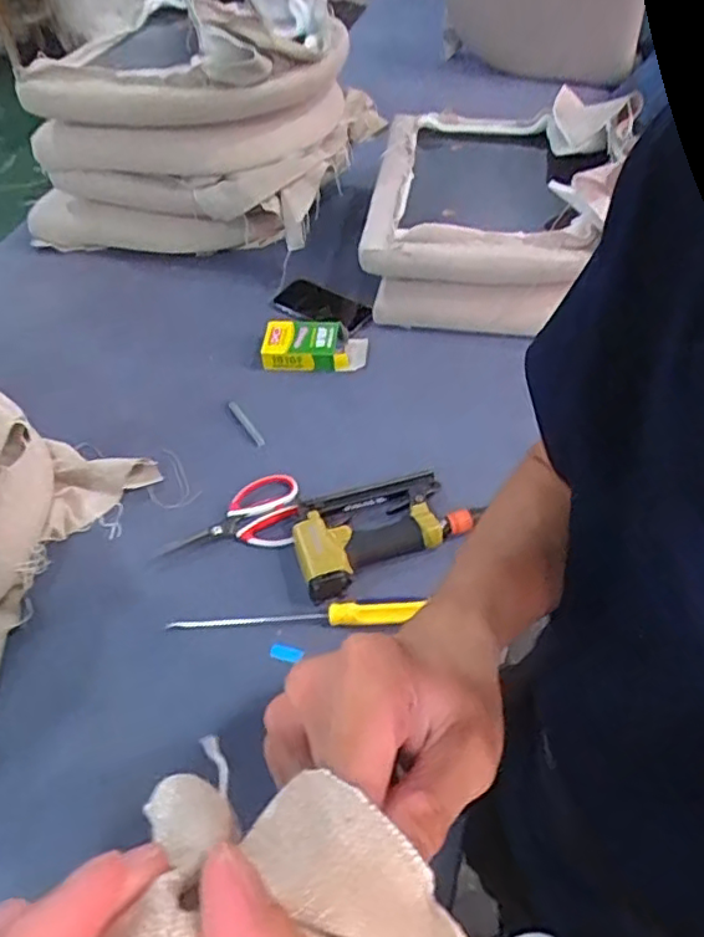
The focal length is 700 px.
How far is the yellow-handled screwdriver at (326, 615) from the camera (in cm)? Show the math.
Opposite edges: (167, 625), (418, 612)
Actual size across the view ≈ 27.8 cm
Size in the image = sqrt((418 - 167)^2 + (625 - 612)^2) = 251 px
Depth = focal length * actual size / size in the image = 700 * 27.8 / 251 = 77.5 cm
